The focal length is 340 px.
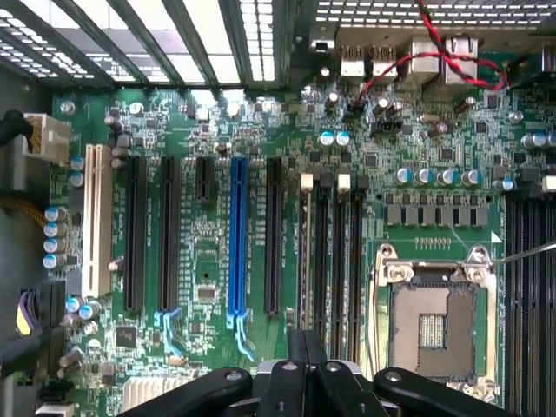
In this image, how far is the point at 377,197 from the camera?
20.7 centimetres

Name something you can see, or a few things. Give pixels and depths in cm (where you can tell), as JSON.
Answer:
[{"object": "bare CPU socket", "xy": [432, 325], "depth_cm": 20.5}, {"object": "ram", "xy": [307, 253]}]

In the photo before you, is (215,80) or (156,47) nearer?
(156,47)

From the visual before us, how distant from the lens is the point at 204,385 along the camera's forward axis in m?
0.087

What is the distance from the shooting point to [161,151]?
208 mm

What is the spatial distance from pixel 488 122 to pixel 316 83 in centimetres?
10.8

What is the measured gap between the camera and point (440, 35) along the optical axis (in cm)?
17.7

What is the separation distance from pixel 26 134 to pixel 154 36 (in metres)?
0.079

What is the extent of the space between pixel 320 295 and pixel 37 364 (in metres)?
0.159

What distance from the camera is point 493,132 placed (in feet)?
0.681

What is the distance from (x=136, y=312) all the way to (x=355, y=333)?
0.133 m

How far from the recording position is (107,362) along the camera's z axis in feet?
0.673

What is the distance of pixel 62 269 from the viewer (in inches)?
8.10

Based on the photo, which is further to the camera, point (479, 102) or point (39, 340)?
point (479, 102)

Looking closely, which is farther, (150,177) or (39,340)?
(150,177)

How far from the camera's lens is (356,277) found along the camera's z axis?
0.204 m

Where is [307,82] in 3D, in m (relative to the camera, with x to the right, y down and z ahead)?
(0.019, -0.080, 0.209)

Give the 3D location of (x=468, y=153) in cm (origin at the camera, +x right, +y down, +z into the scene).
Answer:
(11.7, -3.6, 20.8)
